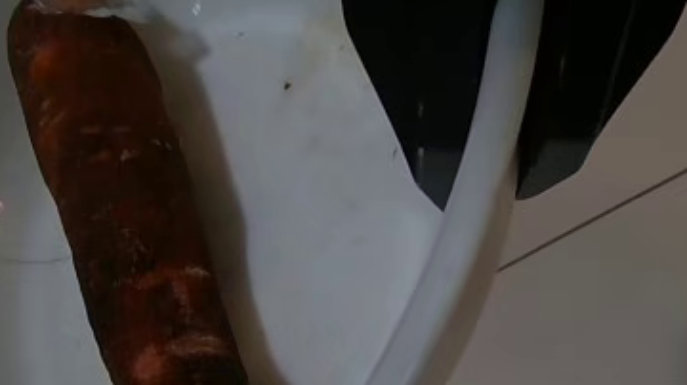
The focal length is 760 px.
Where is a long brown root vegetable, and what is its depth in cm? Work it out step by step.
Location: (86, 81)
Opposite edges: (83, 293), (208, 254)
Apparent size = √((208 − 83)² + (293 − 254)²) = 131 px
True size ≈ 2.2 cm
Depth = focal length × true size / apparent size = 760 × 2.2 / 131 = 12.8 cm
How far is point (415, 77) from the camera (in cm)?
7.5
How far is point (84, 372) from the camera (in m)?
0.156
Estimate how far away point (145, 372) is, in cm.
11.8
